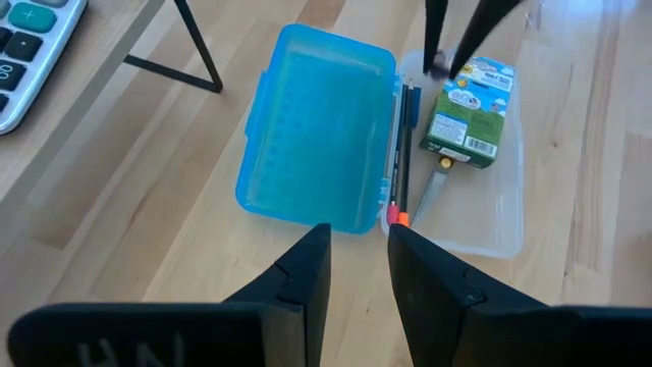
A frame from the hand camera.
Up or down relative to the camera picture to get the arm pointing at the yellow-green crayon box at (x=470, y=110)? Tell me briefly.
Up.
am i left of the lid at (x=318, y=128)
no
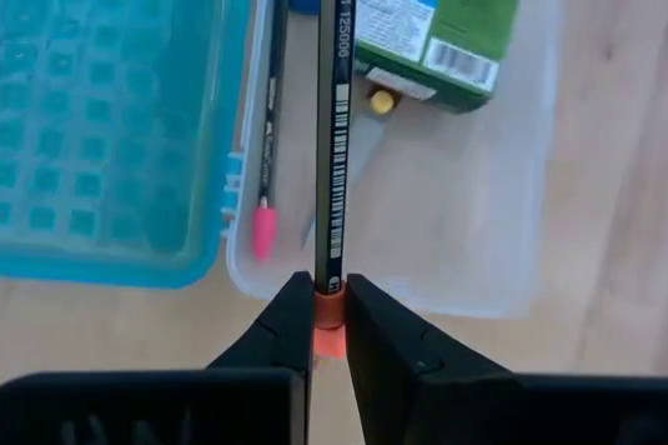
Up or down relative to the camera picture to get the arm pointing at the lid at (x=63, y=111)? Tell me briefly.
Up.
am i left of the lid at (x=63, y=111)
no
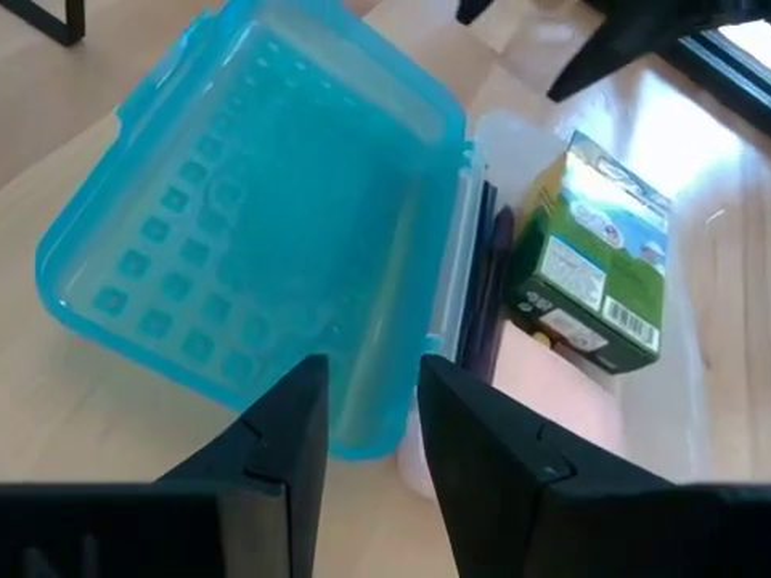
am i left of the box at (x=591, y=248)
yes
